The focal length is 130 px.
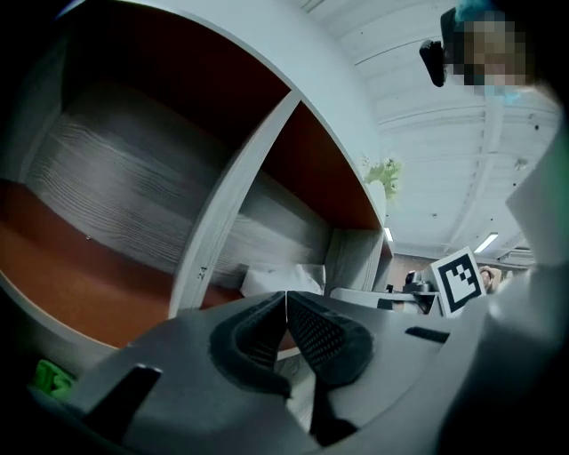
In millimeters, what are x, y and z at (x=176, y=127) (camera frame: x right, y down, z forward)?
(-148, -138, 127)

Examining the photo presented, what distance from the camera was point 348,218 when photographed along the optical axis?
10.84 inches

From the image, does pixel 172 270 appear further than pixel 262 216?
No

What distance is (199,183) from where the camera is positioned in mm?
160

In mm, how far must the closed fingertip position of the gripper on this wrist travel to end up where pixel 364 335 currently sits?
72

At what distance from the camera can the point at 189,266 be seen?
5.4cm

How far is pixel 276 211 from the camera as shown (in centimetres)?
24.3

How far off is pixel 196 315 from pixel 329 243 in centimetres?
34.1

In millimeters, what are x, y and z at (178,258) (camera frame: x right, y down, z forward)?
(-140, 39, 147)

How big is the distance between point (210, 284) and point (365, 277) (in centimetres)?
29.5

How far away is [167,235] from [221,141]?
0.502 ft

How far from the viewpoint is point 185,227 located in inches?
5.98

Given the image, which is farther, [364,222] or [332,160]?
[364,222]

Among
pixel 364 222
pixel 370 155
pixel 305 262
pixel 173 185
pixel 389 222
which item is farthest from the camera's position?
pixel 389 222

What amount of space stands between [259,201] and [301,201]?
0.101m

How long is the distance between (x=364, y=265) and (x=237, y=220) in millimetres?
274

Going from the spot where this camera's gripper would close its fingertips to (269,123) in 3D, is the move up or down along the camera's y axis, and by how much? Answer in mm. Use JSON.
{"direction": "up", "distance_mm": 121}

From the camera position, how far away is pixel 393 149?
1380 mm

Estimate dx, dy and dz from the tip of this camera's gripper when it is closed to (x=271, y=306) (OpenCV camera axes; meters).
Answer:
(-0.017, 0.000, -0.026)

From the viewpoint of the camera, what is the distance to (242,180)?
66 mm

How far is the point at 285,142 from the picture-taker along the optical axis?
143 mm

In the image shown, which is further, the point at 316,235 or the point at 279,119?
the point at 316,235

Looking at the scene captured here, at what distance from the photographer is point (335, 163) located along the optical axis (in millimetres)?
148

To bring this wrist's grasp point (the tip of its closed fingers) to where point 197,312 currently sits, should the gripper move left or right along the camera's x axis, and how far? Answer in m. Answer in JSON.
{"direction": "left", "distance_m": 0.058}

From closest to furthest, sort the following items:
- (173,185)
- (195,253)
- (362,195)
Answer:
1. (195,253)
2. (173,185)
3. (362,195)

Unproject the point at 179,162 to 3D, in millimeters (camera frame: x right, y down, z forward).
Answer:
(-139, -87, 139)

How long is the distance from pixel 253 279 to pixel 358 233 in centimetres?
26.3
